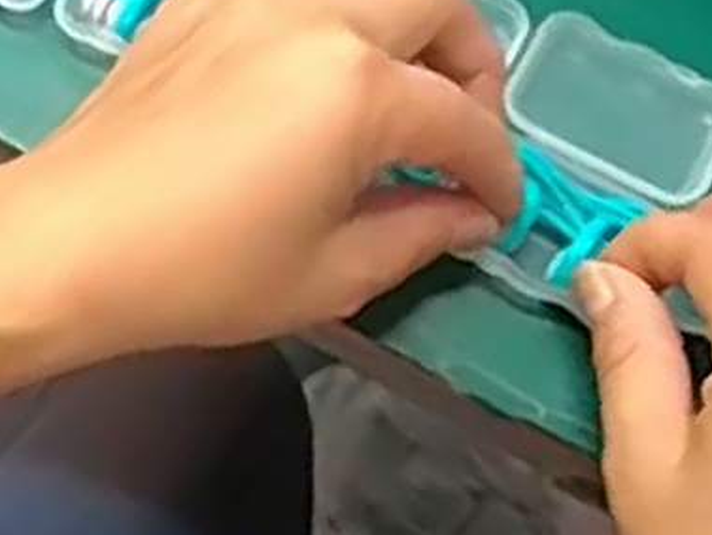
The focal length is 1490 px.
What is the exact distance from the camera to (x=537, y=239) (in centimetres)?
38.0

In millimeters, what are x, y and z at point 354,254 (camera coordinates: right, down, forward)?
(-1, -3, 319)

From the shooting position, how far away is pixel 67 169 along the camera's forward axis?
0.308 meters

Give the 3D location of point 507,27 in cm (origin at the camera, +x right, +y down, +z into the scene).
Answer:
(4.0, -6.4, 39.9)

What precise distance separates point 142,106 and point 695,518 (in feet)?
0.456

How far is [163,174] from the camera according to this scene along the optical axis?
0.301 meters

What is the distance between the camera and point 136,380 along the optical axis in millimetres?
561

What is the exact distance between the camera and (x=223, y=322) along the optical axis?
0.308 m

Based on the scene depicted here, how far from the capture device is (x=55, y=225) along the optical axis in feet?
0.979

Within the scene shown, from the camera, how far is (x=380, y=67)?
12.03 inches

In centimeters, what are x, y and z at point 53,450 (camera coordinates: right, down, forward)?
(-11.2, 6.8, 54.6)

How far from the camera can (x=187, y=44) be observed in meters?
0.320

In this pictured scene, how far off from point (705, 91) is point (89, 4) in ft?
0.530

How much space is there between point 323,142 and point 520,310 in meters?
0.099

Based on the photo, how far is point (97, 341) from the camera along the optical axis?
0.983 feet
